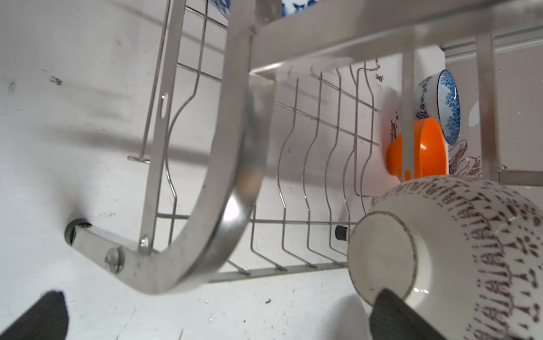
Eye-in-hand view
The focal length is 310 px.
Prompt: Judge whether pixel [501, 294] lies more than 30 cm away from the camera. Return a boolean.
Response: False

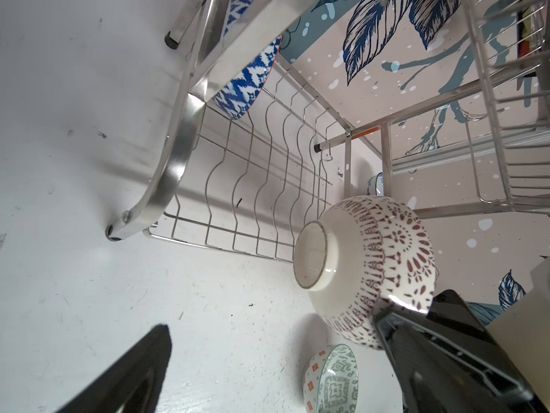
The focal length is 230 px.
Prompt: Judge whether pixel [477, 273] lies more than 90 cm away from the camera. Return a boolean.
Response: False

